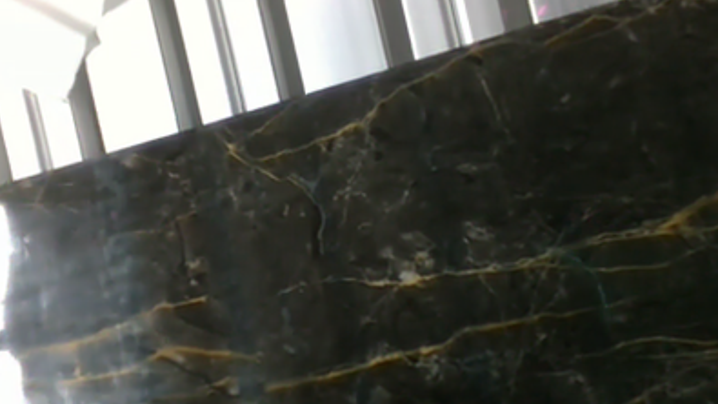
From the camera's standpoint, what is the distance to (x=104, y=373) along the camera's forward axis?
30.1cm

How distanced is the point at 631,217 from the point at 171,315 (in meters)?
0.16

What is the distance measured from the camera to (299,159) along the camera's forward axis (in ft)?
0.95

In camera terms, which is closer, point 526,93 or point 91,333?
point 526,93

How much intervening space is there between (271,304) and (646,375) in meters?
0.13

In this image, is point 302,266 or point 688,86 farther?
point 302,266

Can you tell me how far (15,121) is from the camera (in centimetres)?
31.0

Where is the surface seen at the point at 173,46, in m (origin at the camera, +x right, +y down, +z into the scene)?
(-0.068, -0.057, 0.300)

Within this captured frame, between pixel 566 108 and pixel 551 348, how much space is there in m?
0.08

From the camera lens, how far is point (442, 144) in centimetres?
28.0

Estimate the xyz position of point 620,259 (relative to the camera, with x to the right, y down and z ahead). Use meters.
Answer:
(0.084, 0.019, 0.269)

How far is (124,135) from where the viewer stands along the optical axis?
302 millimetres

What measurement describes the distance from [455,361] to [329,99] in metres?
0.10

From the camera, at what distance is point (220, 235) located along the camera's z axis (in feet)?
0.96

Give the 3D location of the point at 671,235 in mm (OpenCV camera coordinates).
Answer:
(99, 11, 266)

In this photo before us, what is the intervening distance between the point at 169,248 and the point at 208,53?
7.2 centimetres

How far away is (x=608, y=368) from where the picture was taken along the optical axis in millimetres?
269

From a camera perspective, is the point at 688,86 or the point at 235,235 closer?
the point at 688,86

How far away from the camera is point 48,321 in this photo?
0.30m

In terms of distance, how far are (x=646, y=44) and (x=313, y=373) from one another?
15.4cm

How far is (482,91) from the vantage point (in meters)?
0.28
